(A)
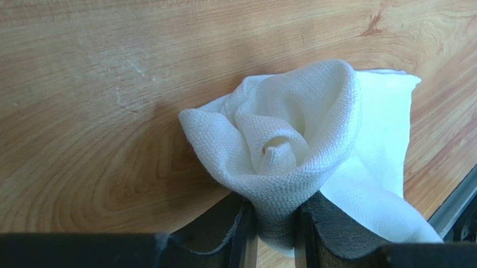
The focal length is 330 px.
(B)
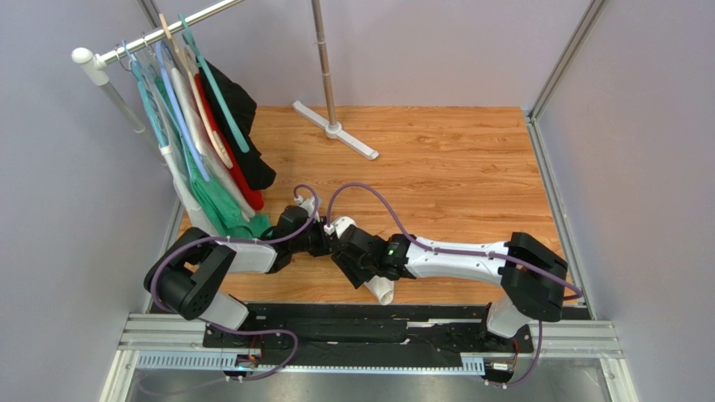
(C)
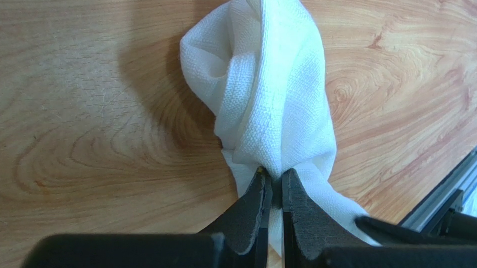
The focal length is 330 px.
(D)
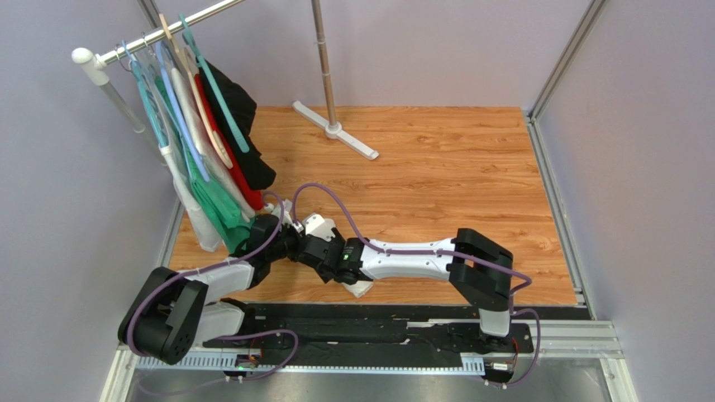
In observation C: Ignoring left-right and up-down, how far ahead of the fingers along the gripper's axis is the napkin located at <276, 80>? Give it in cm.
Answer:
1.6
